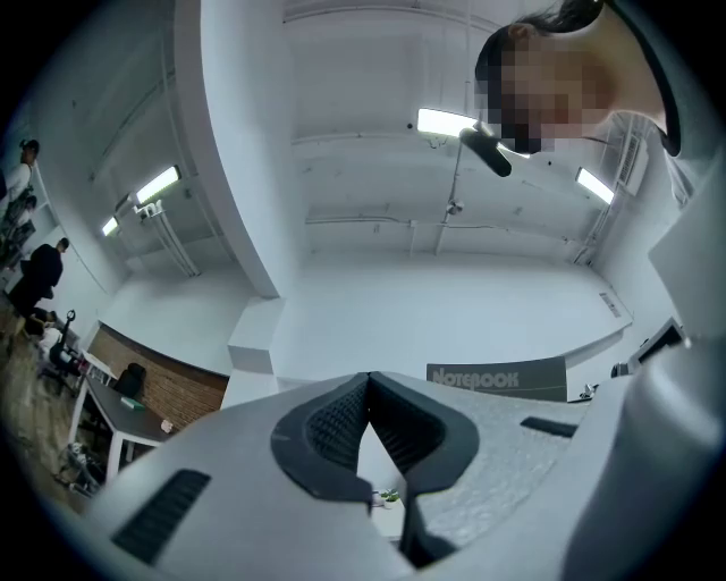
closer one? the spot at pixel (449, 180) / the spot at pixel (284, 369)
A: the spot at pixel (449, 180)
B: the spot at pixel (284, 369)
B
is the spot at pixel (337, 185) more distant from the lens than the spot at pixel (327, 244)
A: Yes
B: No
B
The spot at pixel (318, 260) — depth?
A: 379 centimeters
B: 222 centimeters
B
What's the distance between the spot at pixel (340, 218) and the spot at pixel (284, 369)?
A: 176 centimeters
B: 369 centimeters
A
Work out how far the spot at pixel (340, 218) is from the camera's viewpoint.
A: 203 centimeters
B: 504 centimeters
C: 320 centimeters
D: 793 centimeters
A
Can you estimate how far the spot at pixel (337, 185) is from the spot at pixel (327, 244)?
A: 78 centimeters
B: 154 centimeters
A
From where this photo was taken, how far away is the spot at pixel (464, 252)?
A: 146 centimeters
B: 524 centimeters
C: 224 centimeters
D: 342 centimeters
C
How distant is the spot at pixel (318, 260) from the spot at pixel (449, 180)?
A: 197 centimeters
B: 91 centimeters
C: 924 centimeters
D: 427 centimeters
A
